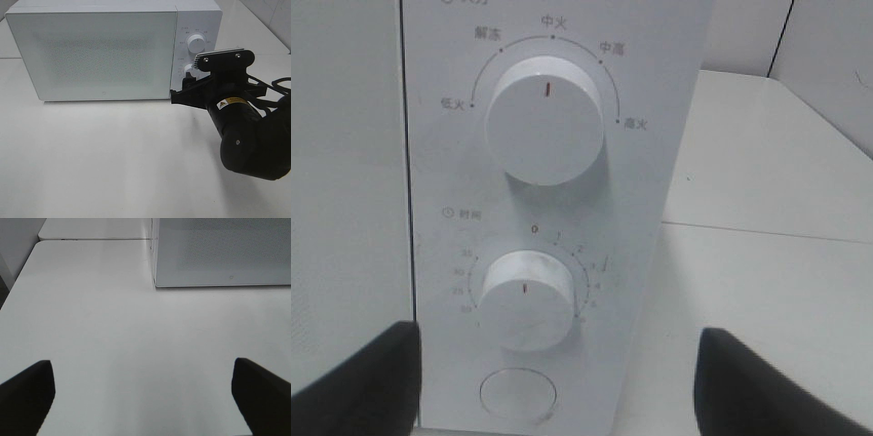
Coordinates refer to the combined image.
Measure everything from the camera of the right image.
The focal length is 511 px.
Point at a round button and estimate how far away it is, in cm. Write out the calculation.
Location: (518, 392)
Endpoints: (482, 383), (553, 405)
Apparent span = √((553 - 482)² + (405 - 383)²) = 74 px
Real span ≈ 3.6 cm
Depth = focal length × real span / apparent span = 511 × 3.6 / 74 = 24.9 cm
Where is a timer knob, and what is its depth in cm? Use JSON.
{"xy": [528, 297], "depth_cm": 19.1}
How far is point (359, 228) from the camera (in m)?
0.194
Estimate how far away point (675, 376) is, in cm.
31.8
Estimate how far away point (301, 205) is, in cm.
18.9
